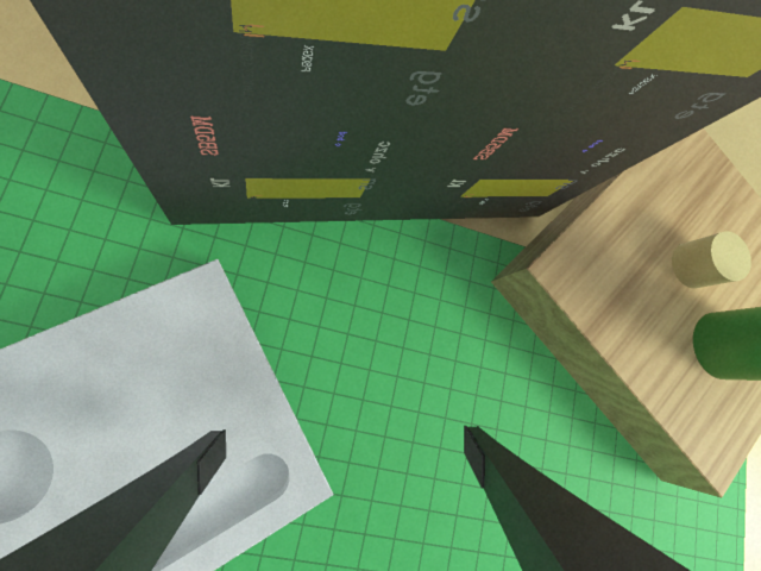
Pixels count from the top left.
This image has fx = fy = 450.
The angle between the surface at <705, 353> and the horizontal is 90 deg.
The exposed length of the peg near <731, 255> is 19 mm.
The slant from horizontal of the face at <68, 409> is 0 deg.
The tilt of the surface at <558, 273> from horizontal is 0 deg.
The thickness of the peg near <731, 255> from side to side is 22 mm.
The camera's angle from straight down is 18 deg.
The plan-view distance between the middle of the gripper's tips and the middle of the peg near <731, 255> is 179 mm.
